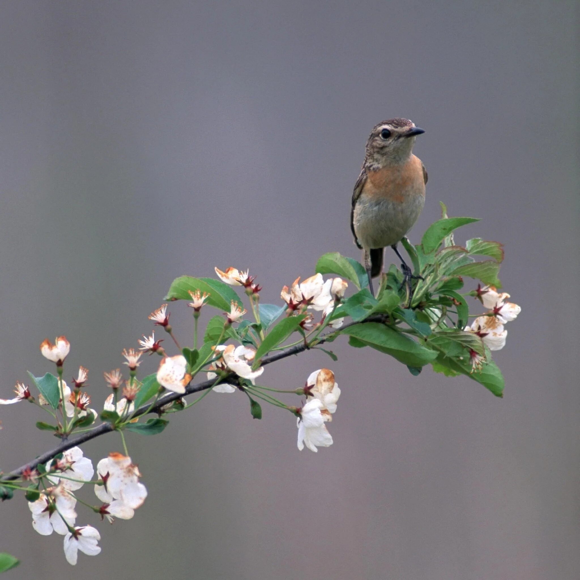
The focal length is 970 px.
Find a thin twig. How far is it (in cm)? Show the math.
Pixel: (165, 402)
Edges: (0, 480), (383, 315)
Apparent size = sqrt((383 - 0)^2 + (480 - 315)^2) = 417 px
Physical size ≈ 25.4 cm
Distance from the camera = focal length * physical size / apparent size = 970 * 25.4 / 417 = 59.1 cm
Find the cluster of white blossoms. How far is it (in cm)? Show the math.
Pixel: (64, 499)
Edges: (36, 530), (135, 466)
Apparent size = sqrt((135 - 36)^2 + (530 - 466)^2) = 118 px
Physical size ≈ 7.2 cm
Distance from the camera = focal length * physical size / apparent size = 970 * 7.2 / 118 = 59.2 cm
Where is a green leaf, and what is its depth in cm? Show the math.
Pixel: (391, 343)
Edges: (345, 328), (432, 359)
Apparent size = sqrt((432 - 345)^2 + (359 - 328)^2) = 92 px
Physical size ≈ 6.2 cm
Distance from the camera = focal length * physical size / apparent size = 970 * 6.2 / 92 = 65.4 cm
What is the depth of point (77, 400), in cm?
60.7
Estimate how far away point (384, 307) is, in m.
0.648
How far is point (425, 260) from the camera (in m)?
0.695
